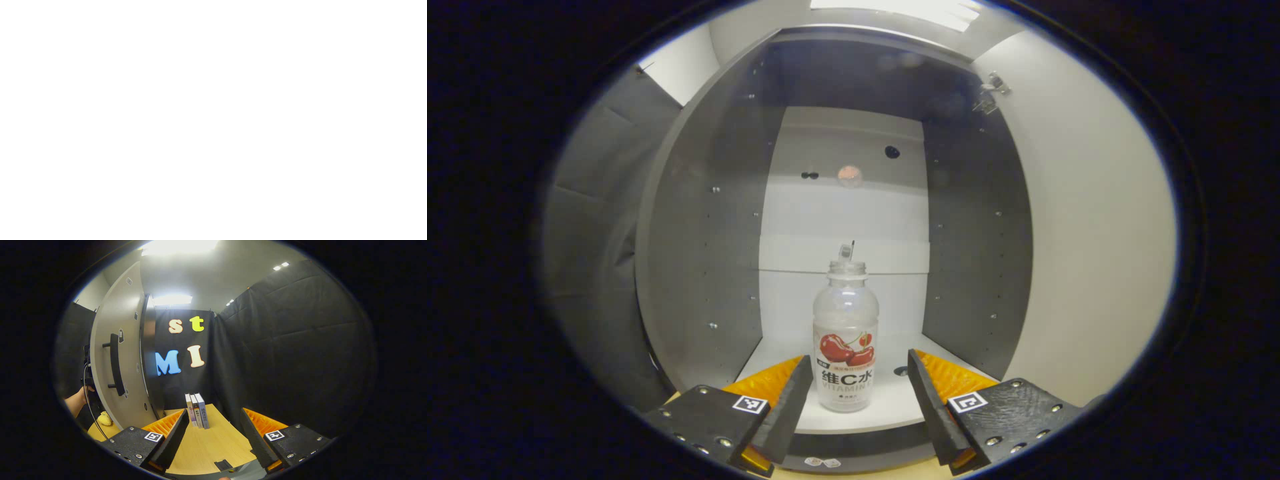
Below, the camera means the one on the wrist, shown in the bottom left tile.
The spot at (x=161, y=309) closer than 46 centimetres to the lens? no
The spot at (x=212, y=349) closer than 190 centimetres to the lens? yes
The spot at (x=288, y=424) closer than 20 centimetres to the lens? no
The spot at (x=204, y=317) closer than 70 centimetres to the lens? no
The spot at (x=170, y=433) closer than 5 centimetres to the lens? no
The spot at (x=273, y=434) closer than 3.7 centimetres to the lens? no
